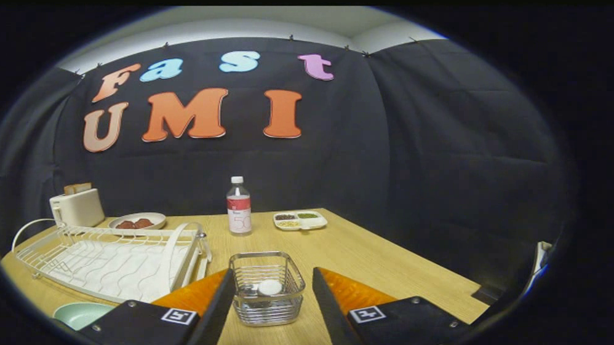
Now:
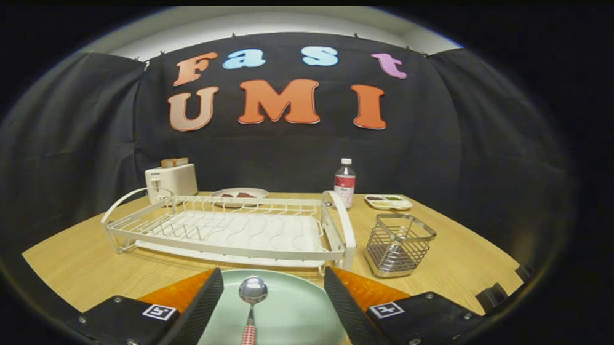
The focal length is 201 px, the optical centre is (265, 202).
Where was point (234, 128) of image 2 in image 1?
[140, 147]
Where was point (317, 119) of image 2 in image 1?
[223, 132]
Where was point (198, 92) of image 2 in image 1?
[110, 109]
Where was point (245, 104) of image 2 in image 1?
[149, 120]
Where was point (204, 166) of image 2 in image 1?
[112, 189]
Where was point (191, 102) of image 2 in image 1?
[103, 120]
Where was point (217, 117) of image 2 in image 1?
[123, 136]
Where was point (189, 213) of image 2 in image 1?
[85, 242]
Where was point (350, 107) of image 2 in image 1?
[261, 116]
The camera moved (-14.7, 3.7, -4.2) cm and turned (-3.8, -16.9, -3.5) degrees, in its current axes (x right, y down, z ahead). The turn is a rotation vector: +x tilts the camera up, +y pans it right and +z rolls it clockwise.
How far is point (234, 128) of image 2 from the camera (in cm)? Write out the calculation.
Same point in image 1: (140, 147)
Lens distortion: too large to triangulate
Estimated depth ≈ 81.6 cm
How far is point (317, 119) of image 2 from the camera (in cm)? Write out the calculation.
Same point in image 1: (223, 132)
Lens distortion: too large to triangulate
Estimated depth ≈ 74.9 cm
